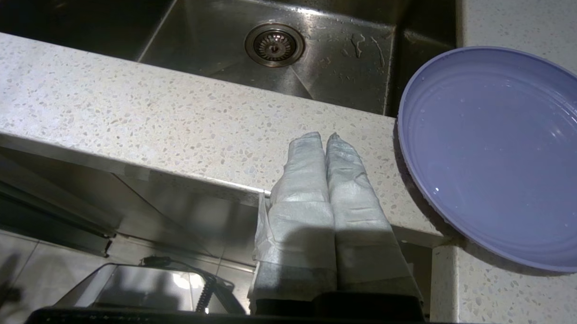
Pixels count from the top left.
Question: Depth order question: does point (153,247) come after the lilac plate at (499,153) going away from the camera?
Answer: yes

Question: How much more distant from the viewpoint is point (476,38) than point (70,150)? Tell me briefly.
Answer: Around 2.6in deeper.

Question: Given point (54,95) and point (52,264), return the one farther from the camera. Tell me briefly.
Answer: The farther one is point (52,264).

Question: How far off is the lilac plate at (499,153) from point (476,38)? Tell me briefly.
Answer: They're about 5.5in apart.

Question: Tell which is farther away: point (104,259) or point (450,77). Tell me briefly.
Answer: My answer is point (104,259).

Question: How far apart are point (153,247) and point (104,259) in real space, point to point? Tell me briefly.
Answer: That's roughly 6.5in.

